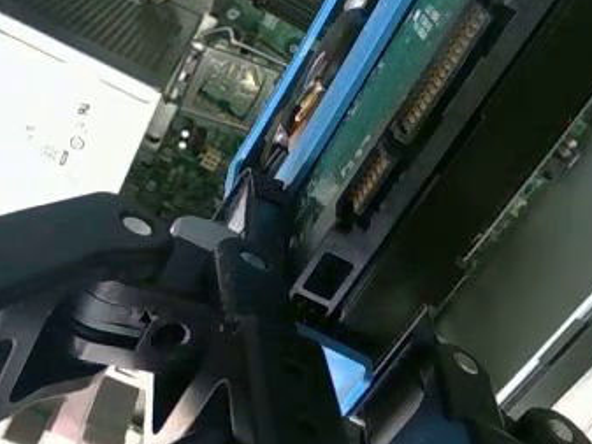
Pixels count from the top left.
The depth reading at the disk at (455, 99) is 11.7 cm.
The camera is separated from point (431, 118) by 11.9 cm.
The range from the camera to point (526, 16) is 11.1 cm.
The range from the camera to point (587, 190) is 43.3 cm.
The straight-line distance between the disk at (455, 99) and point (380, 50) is 3.2 cm.
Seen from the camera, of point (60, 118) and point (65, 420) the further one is point (65, 420).
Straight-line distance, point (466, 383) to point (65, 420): 56.7 cm.
